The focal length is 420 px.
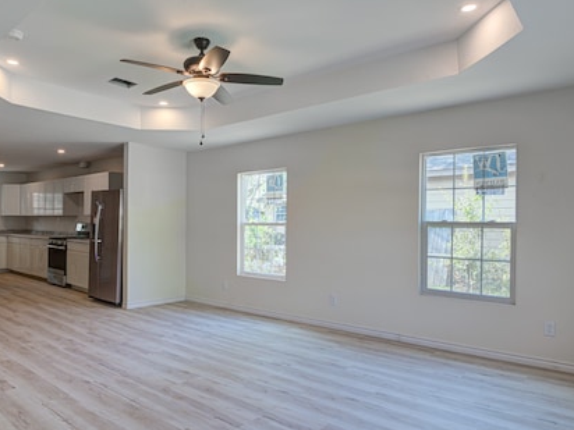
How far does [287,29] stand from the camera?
3166mm

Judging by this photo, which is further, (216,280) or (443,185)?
(216,280)

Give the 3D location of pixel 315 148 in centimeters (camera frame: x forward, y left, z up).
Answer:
(527, -34, 83)

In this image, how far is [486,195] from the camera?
13.8 feet

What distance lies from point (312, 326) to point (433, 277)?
157 centimetres

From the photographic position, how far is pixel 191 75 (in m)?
3.15

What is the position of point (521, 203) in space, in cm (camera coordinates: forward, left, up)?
(399, -210, 10)

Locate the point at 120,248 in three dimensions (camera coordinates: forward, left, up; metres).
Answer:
(5.96, 2.45, -0.49)

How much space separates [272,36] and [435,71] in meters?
1.36

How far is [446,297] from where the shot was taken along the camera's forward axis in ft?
14.3

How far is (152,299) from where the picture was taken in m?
6.20

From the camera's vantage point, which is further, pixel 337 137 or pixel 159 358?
pixel 337 137

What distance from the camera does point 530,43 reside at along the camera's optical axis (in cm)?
289

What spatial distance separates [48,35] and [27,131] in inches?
104

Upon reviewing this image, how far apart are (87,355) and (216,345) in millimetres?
1251

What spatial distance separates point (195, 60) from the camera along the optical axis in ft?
10.1

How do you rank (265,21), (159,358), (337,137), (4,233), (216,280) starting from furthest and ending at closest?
(4,233)
(216,280)
(337,137)
(159,358)
(265,21)

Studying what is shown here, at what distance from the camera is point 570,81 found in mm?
3653

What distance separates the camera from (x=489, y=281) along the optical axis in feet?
13.7

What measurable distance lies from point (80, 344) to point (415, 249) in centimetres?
363

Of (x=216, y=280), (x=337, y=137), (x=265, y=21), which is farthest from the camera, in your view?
(x=216, y=280)

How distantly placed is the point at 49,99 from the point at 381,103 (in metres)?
3.44

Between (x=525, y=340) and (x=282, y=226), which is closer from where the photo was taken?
(x=525, y=340)
